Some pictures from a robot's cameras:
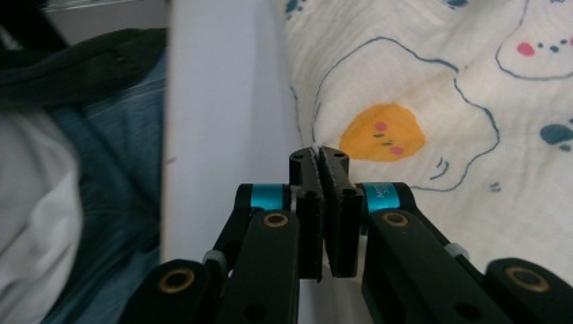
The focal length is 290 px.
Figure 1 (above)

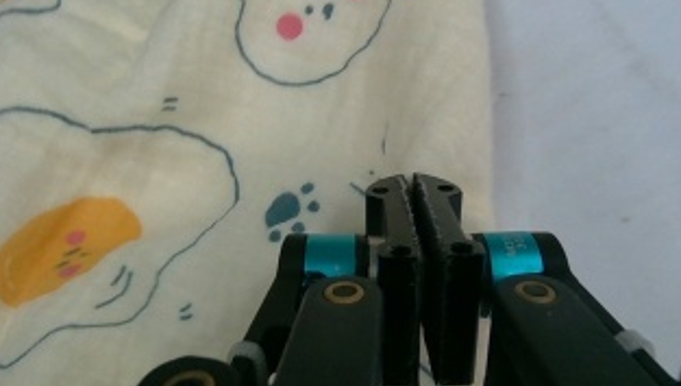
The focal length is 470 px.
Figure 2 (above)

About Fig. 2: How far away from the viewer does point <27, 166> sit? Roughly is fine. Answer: approximately 151 mm
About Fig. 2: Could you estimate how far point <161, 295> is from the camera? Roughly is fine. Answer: approximately 130 mm
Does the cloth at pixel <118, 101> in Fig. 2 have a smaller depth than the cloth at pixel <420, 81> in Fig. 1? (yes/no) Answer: no
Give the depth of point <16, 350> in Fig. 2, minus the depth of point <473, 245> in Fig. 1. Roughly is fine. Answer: 24 mm
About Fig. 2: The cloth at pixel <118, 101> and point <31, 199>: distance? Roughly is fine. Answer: approximately 40 mm
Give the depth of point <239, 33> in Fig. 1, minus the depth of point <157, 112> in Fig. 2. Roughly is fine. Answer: 35 mm
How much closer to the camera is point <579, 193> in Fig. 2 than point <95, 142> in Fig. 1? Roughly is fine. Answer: 116 mm
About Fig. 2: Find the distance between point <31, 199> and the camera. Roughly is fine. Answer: approximately 147 mm
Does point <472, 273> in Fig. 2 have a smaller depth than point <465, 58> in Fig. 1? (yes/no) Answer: yes
